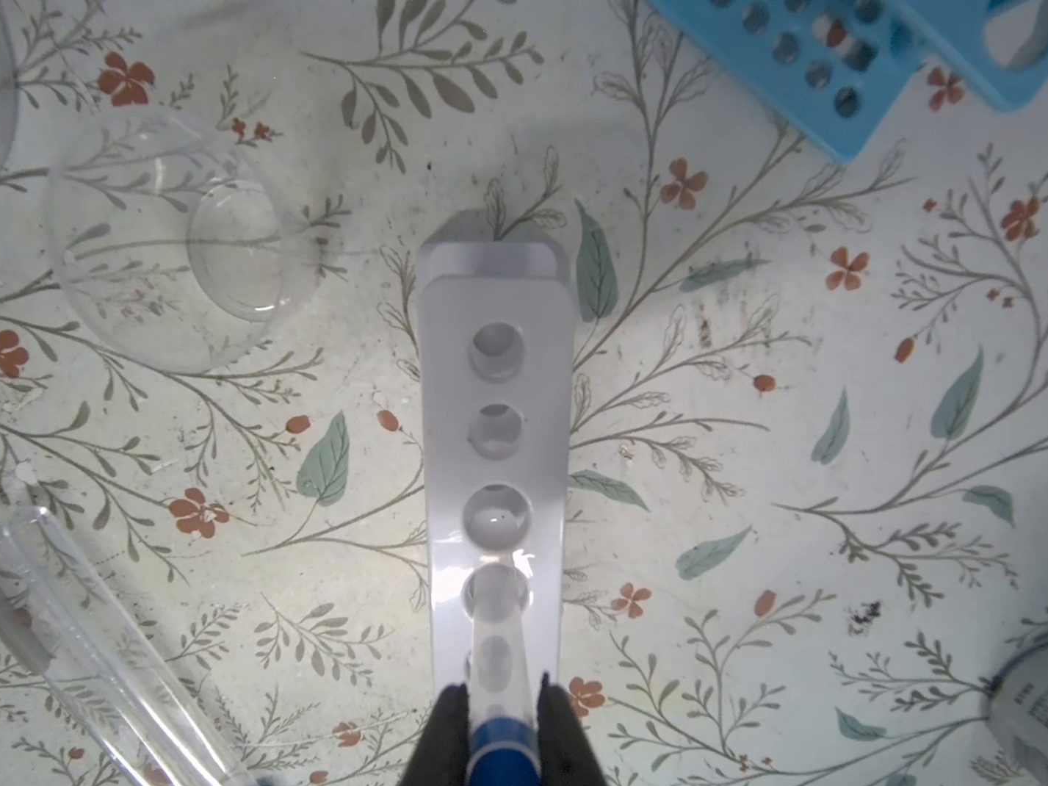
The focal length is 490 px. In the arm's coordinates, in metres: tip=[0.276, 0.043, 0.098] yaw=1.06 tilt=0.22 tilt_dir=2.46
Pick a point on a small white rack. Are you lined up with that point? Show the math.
Small white rack: at (498, 428)
Where the gripper would land: (499, 712)
Error right in the picture ≈ 0.001 m
Error up in the picture ≈ 0.042 m
Picture right, in the arm's axes = (cos(yaw), sin(yaw)) = (cos(1.06), sin(1.06)) = (0.489, 0.872)
Picture up, in the arm's axes = (-sin(yaw), cos(yaw)) = (-0.872, 0.489)
Move = error right × picture right + error up × picture up = 0.001 × (0.489, 0.872) + 0.042 × (-0.872, 0.489) = (-0.036, 0.021) m
Target = tip + move = (0.276, 0.043) + (-0.036, 0.021) = (0.240, 0.064) m
Distance to move = √((-0.036)² + 0.021²) = 0.042 m
Lined up (within 0.02 m)? 0.042 ≥ 0.02, so no
